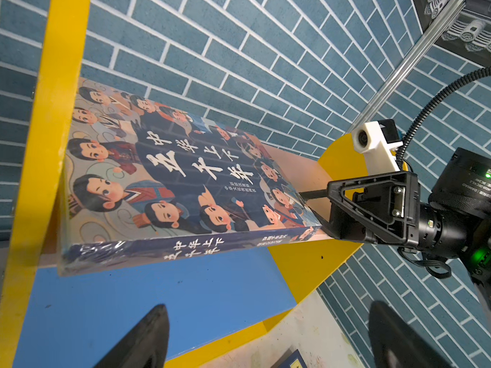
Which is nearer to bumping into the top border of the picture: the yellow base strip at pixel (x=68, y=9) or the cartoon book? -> the yellow base strip
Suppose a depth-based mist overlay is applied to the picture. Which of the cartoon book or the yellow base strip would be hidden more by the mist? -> the cartoon book
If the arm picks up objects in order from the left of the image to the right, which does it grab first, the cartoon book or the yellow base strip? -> the yellow base strip
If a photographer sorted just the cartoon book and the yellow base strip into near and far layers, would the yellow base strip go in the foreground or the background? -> the foreground
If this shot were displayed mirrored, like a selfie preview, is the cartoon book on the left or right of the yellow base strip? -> left
